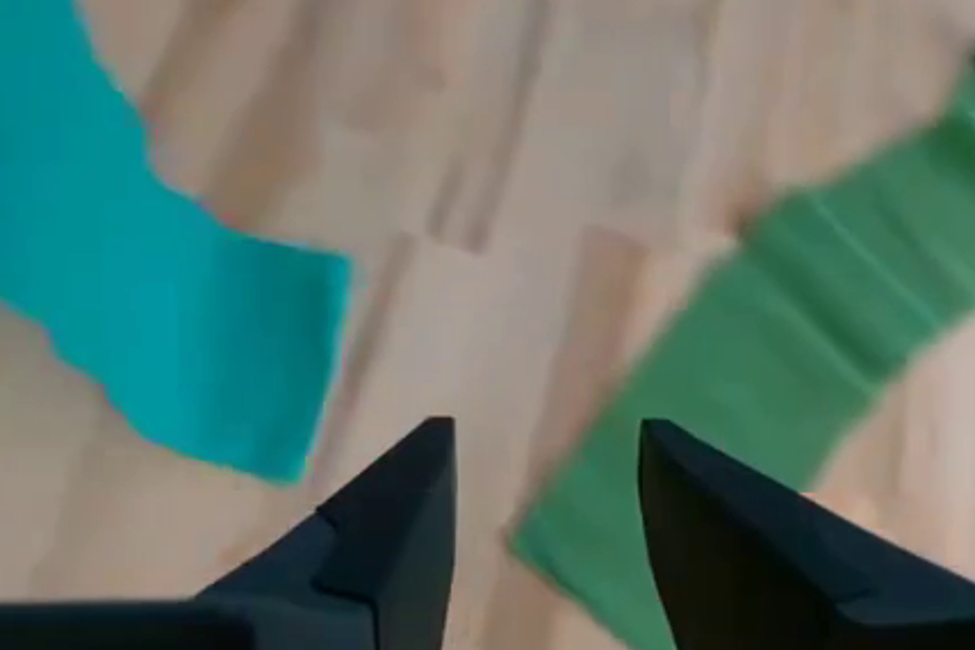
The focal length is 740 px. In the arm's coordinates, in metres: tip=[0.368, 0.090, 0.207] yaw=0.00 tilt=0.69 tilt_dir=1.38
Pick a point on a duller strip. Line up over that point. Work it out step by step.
Duller strip: pixel (859, 299)
Spot straight below the gripper: (428, 519)
Error right in the picture ≈ 0.212 m
Error up in the picture ≈ 0.107 m
Picture right, in the arm's axes = (cos(yaw), sin(yaw)) = (cos(0.00), sin(0.00)) = (1.000, 0.000)
Picture up, in the arm's axes = (-sin(yaw), cos(yaw)) = (0.000, 1.000)
Move = error right × picture right + error up × picture up = 0.212 × (1.000, 0.000) + 0.107 × (0.000, 1.000) = (0.212, 0.107) m
Goal = tip + move = (0.368, 0.090) + (0.212, 0.107) = (0.580, 0.197) m
Length of the move = √(0.212² + 0.107²) = 0.237 m
Lined up to begin with (within 0.02 m)? 0.237 ≥ 0.02, so no
